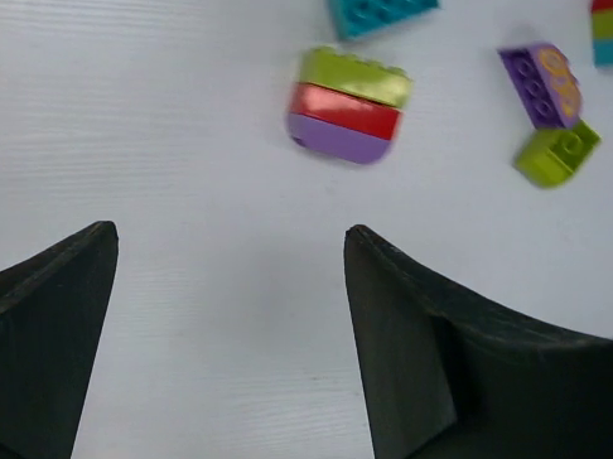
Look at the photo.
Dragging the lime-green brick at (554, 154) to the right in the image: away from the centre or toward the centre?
Away from the centre
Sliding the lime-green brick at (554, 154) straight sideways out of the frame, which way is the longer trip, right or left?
Left
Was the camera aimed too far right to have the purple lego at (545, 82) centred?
No
